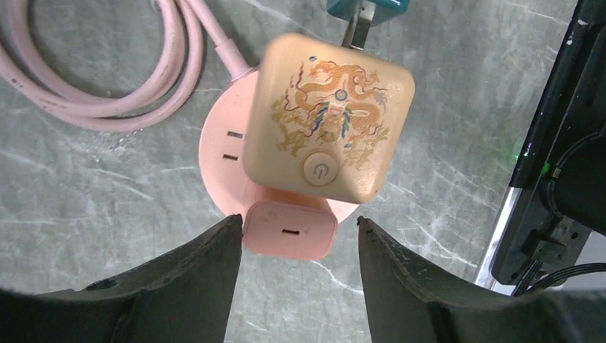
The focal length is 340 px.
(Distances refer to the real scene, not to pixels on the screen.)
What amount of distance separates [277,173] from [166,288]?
63 millimetres

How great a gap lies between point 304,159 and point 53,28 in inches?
6.04

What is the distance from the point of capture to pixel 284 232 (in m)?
0.145

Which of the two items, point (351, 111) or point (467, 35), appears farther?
point (467, 35)

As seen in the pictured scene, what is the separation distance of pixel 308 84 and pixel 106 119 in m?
0.137

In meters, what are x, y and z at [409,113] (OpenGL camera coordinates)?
(0.070, 0.038, -0.220)

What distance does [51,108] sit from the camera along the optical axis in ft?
0.622

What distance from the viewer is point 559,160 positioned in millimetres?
229

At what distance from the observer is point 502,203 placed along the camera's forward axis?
0.255 m

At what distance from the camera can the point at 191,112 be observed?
20.1 centimetres

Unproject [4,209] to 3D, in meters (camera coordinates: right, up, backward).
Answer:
(-0.177, -0.023, -0.204)

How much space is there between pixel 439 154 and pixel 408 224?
5.6cm

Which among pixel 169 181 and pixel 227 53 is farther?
pixel 169 181

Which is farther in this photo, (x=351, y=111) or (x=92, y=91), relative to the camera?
(x=92, y=91)

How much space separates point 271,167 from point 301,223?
0.031m

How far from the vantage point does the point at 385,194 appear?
238mm

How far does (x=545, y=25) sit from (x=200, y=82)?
0.717 feet

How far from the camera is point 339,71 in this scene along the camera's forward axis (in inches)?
4.65

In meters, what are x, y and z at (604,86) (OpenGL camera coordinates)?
(0.207, 0.058, -0.225)

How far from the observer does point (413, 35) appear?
0.204 metres

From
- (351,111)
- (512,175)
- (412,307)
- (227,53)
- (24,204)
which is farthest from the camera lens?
(512,175)

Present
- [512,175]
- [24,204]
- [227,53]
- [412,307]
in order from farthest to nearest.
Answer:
[512,175]
[24,204]
[227,53]
[412,307]

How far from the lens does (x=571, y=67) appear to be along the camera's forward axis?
0.734 feet
